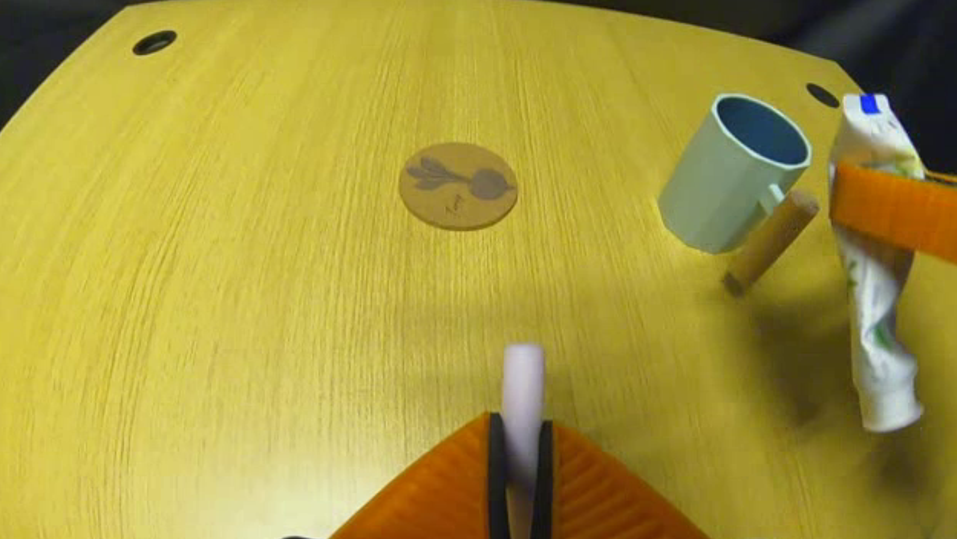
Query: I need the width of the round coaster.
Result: 3.3 in
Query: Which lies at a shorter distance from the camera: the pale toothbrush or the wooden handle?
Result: the pale toothbrush
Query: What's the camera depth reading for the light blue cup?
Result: 11.3 in
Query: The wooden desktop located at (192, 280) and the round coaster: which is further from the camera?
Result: the round coaster
